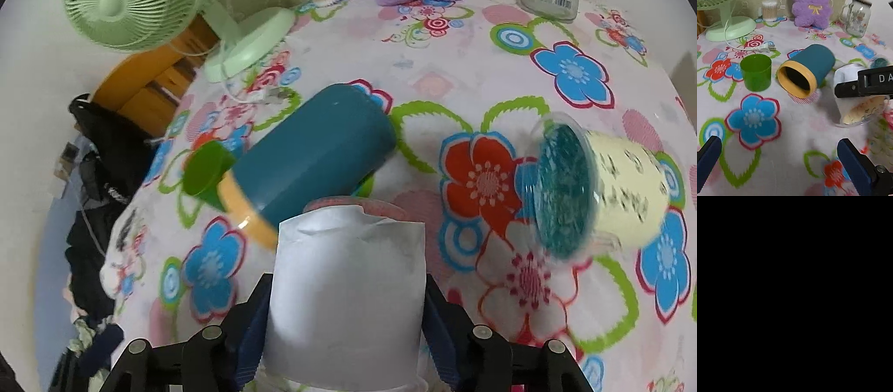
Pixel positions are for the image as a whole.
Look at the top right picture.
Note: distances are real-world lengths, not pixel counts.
**Question:** I want to know how far point (708, 166) is from point (769, 85). Tell me briefly.
**Answer:** About 18.6 centimetres, straight-line.

**Question:** Assess if point (735, 15) is at a larger distance from the camera than point (708, 166). Yes or no?
**Answer:** Yes

**Question:** Point (751, 157) closer than 20 centimetres to the lens? Yes or no?
**Answer:** Yes

**Question:** Point (743, 131) vs point (730, 76): is the first one nearer the camera? Yes or no?
**Answer:** Yes

